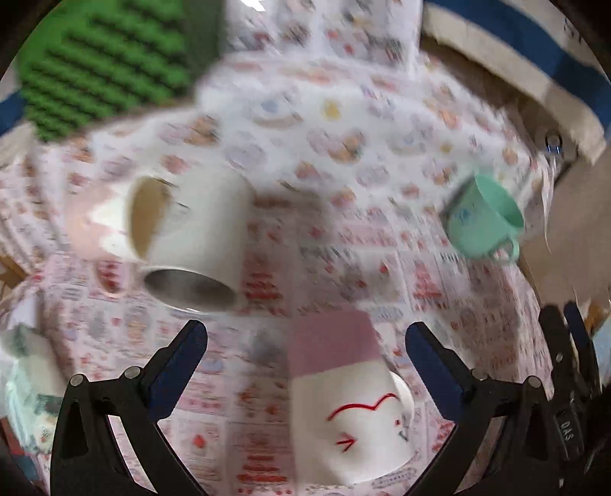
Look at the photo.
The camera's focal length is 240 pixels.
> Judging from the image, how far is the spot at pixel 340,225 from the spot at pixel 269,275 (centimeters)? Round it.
10 cm.
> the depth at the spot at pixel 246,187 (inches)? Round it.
8 in.
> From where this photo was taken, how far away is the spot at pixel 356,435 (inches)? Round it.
4 in.
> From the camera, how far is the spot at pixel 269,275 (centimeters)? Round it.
22 cm.
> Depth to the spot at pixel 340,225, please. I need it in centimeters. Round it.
26 cm.
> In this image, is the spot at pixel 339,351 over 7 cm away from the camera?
Yes.
